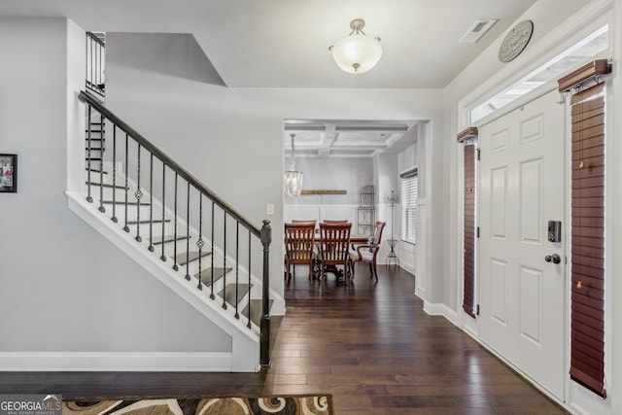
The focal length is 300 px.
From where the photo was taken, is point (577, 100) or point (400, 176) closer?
point (577, 100)

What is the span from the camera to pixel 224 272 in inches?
109

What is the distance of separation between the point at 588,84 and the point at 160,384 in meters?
3.24

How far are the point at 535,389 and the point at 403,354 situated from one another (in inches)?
35.1

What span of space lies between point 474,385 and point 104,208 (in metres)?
3.04

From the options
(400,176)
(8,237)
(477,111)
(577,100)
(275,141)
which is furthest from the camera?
(400,176)

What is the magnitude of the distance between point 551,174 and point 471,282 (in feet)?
4.48

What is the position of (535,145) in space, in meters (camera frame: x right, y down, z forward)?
(1.58, -0.44, 2.10)

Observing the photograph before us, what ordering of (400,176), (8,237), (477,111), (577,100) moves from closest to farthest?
(577,100) → (8,237) → (477,111) → (400,176)

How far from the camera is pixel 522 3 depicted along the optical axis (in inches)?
81.3

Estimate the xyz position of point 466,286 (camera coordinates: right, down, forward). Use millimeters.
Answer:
(1579, 802, 3039)

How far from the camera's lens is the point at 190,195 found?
11.3 ft

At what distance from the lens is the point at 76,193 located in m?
2.31

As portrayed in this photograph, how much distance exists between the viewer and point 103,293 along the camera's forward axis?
229 cm

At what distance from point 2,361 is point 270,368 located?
2.01 meters

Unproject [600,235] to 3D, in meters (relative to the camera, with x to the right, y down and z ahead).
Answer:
(1.56, 0.15, 1.61)

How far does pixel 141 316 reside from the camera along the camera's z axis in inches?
89.7

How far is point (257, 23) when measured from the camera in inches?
90.4

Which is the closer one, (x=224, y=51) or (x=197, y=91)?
(x=224, y=51)

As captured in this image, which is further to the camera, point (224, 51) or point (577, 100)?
point (224, 51)

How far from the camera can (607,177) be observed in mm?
1569

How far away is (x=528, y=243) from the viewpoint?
218 cm

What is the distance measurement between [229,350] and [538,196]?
2499 millimetres
